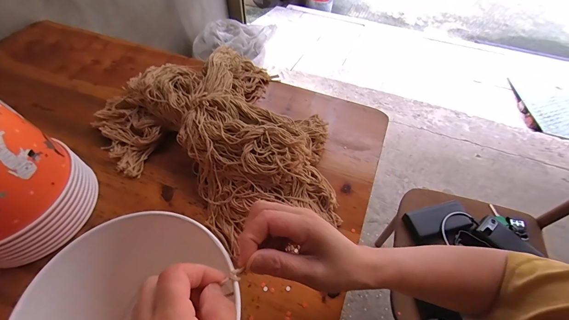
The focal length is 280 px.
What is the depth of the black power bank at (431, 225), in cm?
69.0
